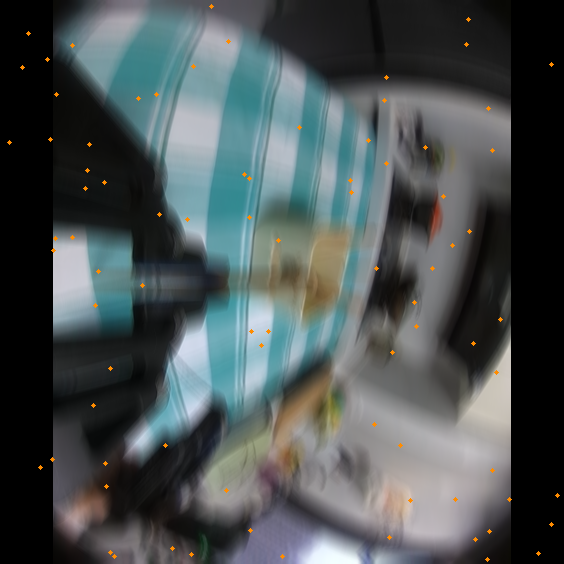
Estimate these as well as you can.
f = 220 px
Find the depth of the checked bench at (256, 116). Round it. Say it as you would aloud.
twenty-eight centimetres

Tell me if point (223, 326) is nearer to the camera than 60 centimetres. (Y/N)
Y

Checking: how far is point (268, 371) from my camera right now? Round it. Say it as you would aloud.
fifty-six centimetres

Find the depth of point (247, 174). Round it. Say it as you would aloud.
thirty-one centimetres

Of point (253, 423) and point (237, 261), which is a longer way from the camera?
point (253, 423)

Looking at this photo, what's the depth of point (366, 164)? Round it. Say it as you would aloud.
sixty centimetres

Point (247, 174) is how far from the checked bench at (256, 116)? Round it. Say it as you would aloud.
ten centimetres

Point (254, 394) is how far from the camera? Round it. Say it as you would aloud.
fifty-six centimetres

